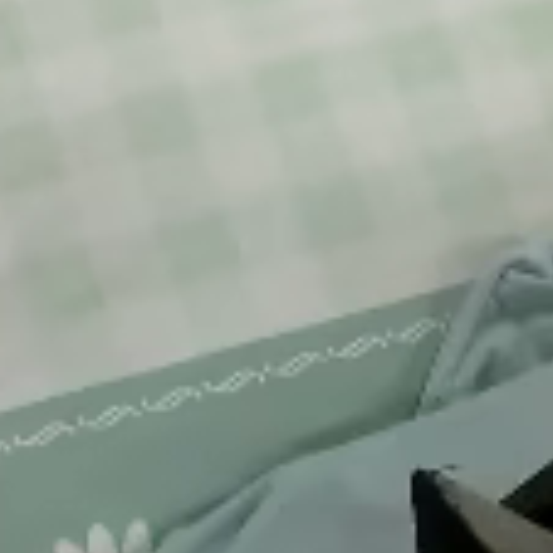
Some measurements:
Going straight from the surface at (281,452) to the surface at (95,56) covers 24.6 cm.
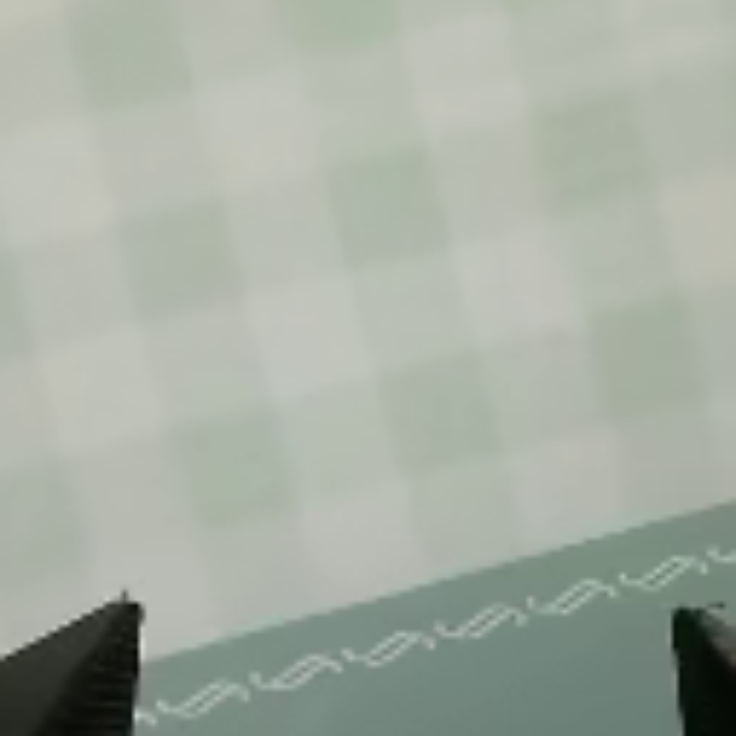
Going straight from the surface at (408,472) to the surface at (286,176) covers 11.6 cm.
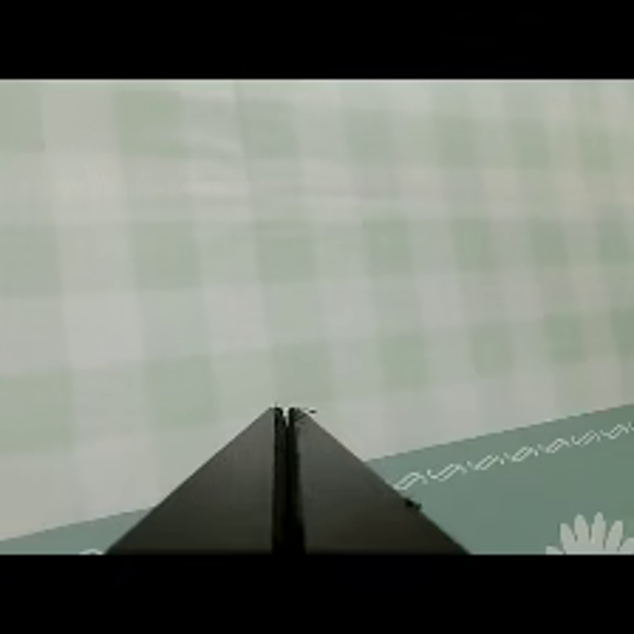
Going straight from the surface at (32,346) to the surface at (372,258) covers 21.7 cm.
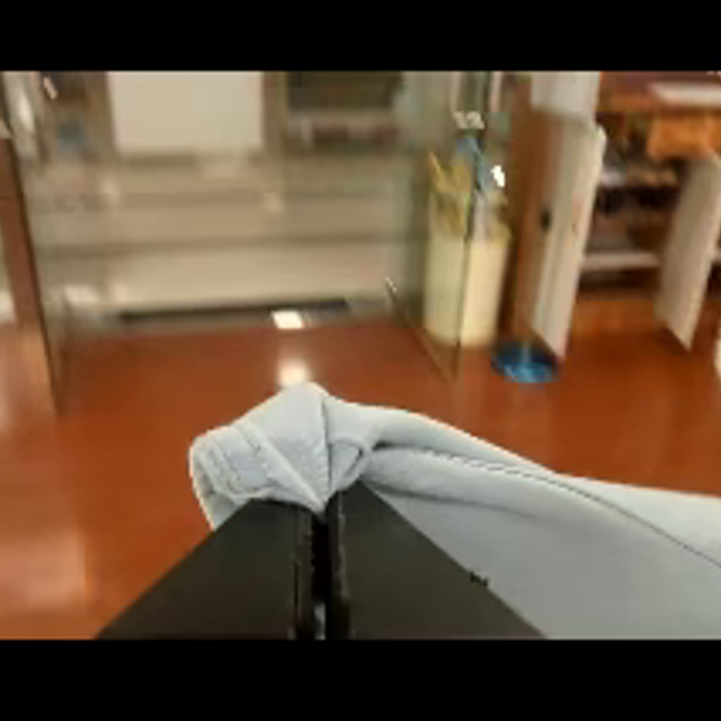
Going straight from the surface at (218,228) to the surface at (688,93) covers 192.4 cm.
